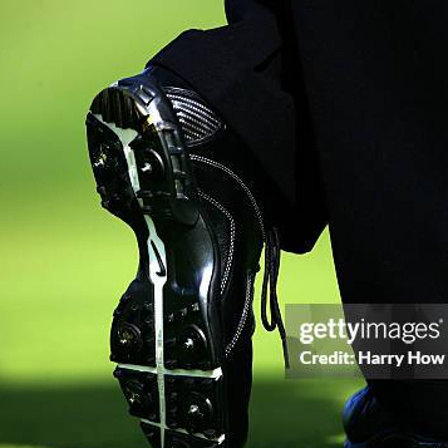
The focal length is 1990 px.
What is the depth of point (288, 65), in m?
1.48
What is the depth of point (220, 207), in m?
1.44
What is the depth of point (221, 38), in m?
1.46
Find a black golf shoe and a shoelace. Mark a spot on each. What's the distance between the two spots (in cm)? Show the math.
Black golf shoe: pixel (181, 265), depth ~ 142.6 cm
Shoelace: pixel (272, 290), depth ~ 149.6 cm
Difference across the image ~ 7.0 cm
Depth difference = 149.6 - 142.6 = 7.0 cm
Distance = sqrt(difference across the image**2 + depth difference**2) = sqrt(7.0**2 + 7.0**2) = 9.9 cm
